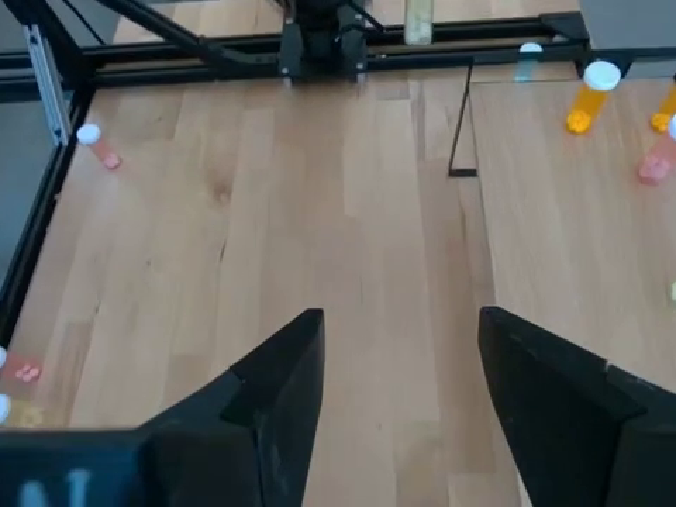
Answer left or right: which side of the orange-bodied bottle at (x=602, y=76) is the hand on in the photo?
=> left
Approaching the orange-bodied bottle: gripper down or up in the image?
=> up
